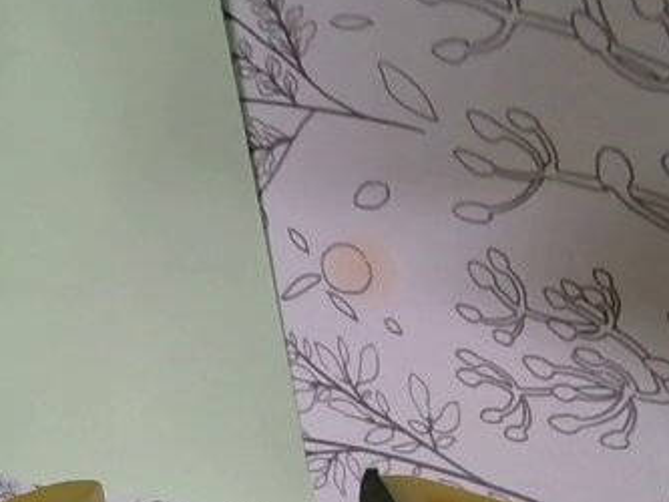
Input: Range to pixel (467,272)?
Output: 120 millimetres or so.
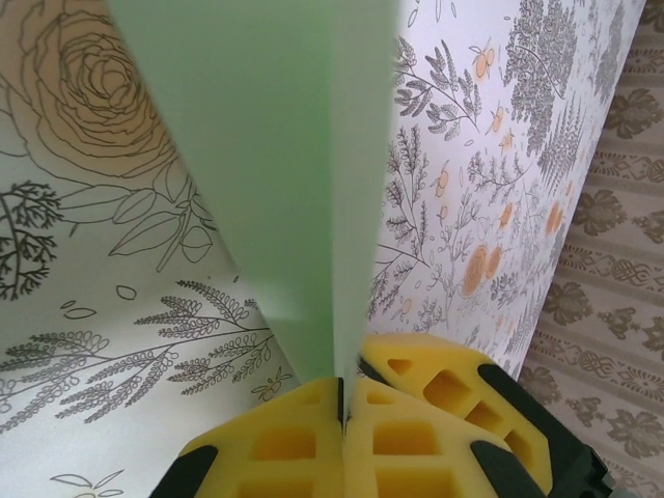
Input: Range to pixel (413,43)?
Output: 154 millimetres or so.
